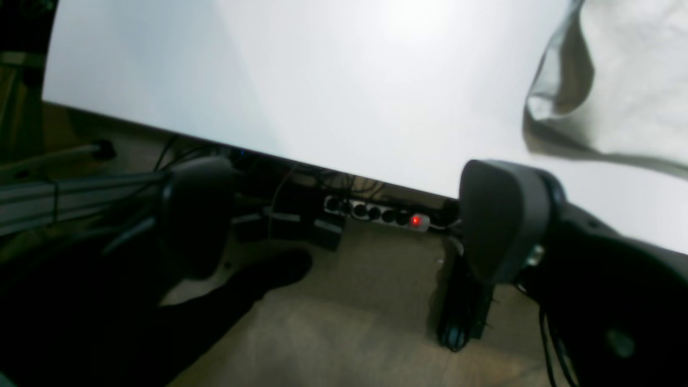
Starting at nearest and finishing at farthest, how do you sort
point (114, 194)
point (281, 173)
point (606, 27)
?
point (606, 27)
point (114, 194)
point (281, 173)

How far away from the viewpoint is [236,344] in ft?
3.553

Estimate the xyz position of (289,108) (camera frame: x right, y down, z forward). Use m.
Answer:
(-0.037, -0.055, 0.182)

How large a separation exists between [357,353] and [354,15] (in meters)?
1.078

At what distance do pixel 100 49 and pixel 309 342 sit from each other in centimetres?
105.4

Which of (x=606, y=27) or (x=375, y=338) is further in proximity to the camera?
(x=375, y=338)

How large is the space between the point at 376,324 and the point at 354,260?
23.9 cm

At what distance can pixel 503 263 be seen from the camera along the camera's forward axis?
0.068 m

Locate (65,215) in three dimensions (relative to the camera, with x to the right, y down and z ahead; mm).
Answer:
(-457, 31, 463)

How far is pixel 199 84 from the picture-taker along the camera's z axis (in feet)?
0.610

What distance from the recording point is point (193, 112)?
0.619 ft

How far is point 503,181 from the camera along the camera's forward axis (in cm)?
7.1

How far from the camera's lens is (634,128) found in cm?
16.0

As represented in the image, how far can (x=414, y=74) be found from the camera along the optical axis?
0.172 m

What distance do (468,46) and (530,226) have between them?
0.465 feet

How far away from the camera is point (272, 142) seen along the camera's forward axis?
0.610 feet

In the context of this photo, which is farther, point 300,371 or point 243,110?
point 300,371

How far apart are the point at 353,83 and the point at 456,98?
6.1 centimetres

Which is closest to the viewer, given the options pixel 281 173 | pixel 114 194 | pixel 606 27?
pixel 606 27

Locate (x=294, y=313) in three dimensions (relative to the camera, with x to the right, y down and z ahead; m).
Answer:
(-0.197, 0.415, 1.038)

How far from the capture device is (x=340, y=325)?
102.1 cm

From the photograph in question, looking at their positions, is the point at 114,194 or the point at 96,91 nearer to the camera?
the point at 96,91

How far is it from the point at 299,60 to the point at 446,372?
3.685 feet
